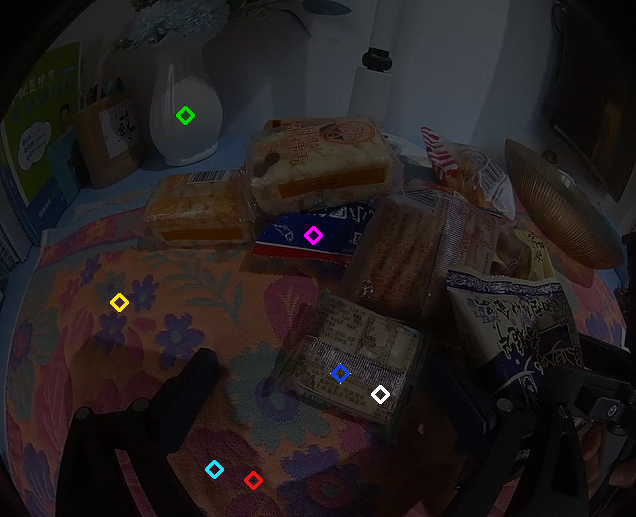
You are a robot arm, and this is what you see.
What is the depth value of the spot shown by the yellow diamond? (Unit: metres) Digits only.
0.115
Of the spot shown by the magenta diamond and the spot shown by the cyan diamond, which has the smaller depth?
spot shown by the cyan diamond
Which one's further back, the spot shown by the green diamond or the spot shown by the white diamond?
spot shown by the green diamond
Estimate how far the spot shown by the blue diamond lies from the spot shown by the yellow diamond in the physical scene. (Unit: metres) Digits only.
0.137
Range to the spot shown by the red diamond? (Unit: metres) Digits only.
0.075
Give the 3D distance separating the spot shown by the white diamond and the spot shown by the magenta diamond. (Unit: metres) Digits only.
0.087
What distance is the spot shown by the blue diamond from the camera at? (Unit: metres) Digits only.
0.091
